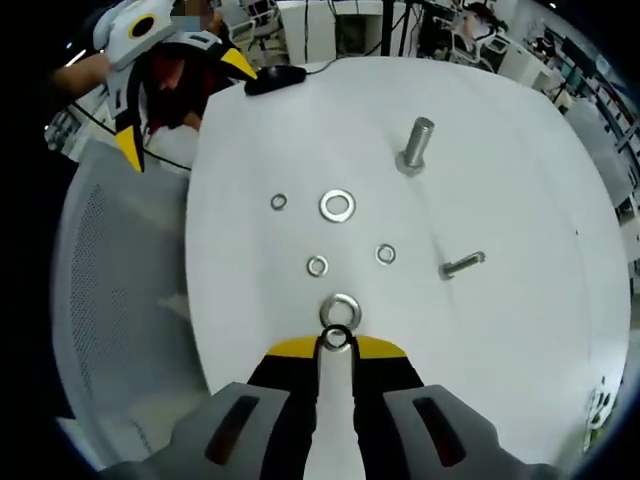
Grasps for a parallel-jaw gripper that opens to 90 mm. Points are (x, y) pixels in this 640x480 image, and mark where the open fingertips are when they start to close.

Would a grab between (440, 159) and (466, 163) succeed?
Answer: No

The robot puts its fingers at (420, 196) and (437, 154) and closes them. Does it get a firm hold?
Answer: No

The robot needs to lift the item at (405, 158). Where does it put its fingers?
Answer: [[399, 149], [435, 145]]

